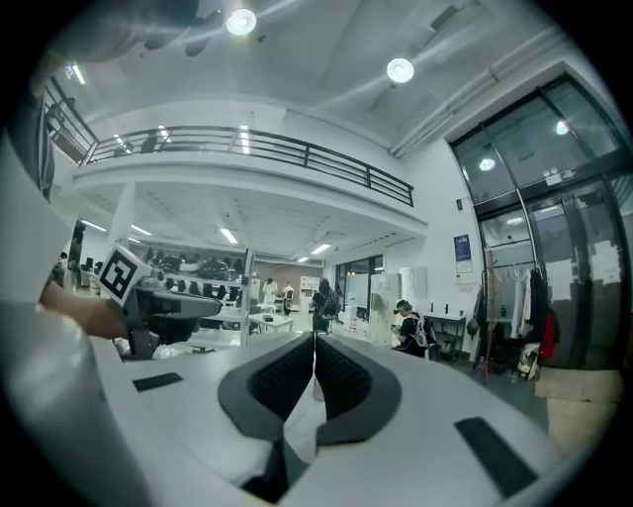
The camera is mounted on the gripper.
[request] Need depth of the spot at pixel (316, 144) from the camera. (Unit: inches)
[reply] approximately 108.7 inches
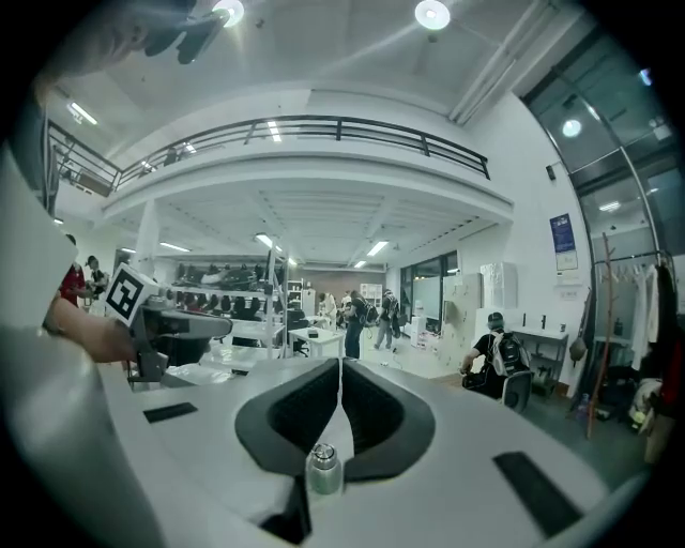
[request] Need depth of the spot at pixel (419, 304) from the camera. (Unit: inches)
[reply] approximately 177.7 inches
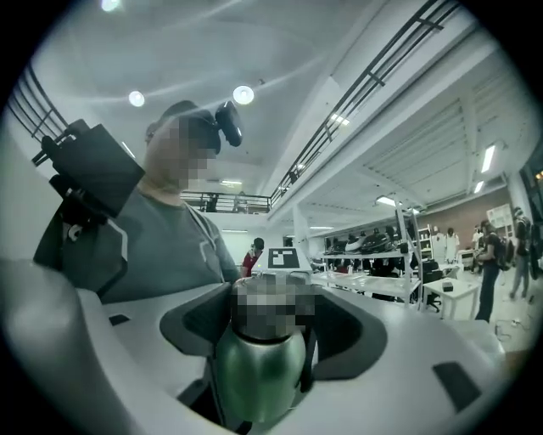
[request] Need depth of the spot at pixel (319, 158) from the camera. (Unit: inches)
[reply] approximately 82.5 inches
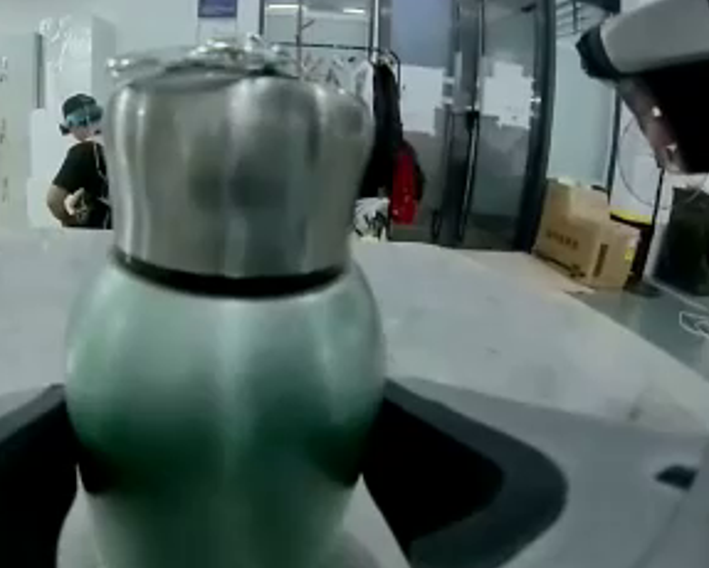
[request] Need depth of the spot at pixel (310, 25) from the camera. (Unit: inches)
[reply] approximately 103.0 inches
